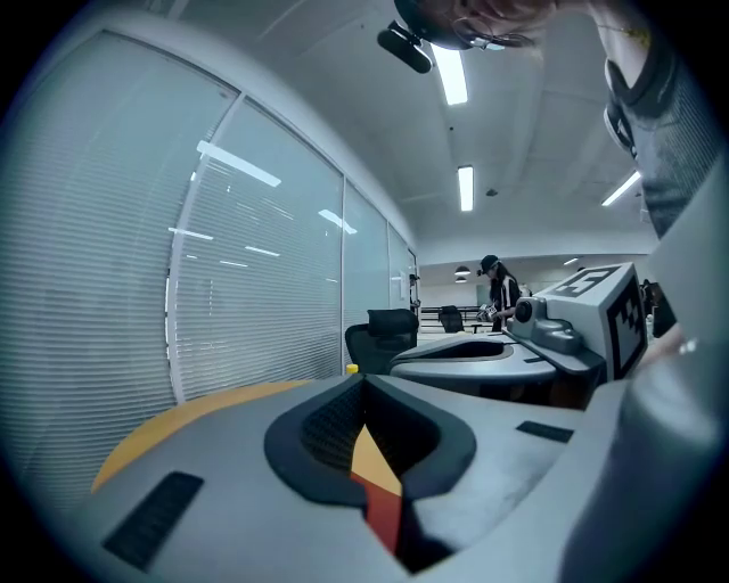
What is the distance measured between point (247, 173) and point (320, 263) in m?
0.750

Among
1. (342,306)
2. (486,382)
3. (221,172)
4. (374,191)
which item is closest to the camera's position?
(486,382)

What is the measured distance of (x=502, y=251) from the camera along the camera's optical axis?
3414mm

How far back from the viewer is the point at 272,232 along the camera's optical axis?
89.9cm

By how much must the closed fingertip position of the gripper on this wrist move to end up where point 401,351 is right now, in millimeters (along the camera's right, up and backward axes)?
(235, -324, -923)

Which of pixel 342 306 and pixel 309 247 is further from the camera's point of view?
pixel 342 306

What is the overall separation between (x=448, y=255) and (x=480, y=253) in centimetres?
79.2

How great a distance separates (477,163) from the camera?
2.356 metres

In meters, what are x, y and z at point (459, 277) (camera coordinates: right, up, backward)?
(2.816, 0.410, -4.610)

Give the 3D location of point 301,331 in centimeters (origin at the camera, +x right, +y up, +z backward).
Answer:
(-39.3, -26.1, -105.0)

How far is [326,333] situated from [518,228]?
4977mm

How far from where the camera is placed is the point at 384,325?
0.968 metres

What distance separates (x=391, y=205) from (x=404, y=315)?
2.387m

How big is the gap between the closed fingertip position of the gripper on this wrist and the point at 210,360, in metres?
0.858

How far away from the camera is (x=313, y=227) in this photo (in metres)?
1.194

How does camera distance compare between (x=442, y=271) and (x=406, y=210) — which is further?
(x=442, y=271)

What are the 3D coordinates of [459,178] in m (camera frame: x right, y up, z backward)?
(1.408, 1.650, -2.043)

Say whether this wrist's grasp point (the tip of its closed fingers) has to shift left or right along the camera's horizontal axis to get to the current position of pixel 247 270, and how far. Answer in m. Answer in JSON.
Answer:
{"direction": "left", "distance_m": 0.588}

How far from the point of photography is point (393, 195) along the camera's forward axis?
293.1 cm

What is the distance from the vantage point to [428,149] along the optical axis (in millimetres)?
2266

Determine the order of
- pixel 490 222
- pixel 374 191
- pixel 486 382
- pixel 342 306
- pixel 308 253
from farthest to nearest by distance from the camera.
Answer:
1. pixel 490 222
2. pixel 374 191
3. pixel 342 306
4. pixel 308 253
5. pixel 486 382

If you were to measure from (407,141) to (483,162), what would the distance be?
1501 millimetres

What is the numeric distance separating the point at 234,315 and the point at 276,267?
1.170 ft

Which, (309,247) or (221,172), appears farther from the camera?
(309,247)

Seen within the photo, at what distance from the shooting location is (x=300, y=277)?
3.520 feet

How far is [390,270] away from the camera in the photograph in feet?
8.177

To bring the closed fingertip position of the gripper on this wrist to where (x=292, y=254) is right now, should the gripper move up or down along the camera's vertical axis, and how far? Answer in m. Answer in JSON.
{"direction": "up", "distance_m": 0.285}
